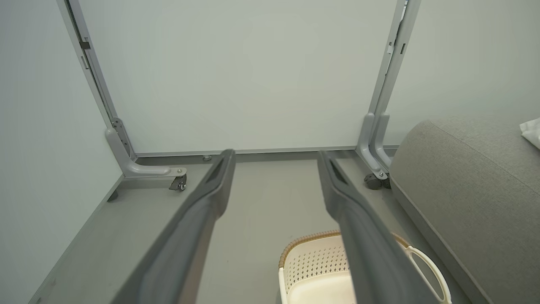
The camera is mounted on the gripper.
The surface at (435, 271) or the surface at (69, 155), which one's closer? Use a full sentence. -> Of the two, the surface at (69, 155) and the surface at (435, 271), the one nearest the camera is the surface at (435, 271).
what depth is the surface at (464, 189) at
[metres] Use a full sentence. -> The distance between the camera and the surface at (464, 189) comes out to 0.440 meters.
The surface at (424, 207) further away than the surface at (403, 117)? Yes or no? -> No.
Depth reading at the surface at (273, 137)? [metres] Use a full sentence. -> The estimated depth of the surface at (273, 137) from the camera is 0.852 meters.
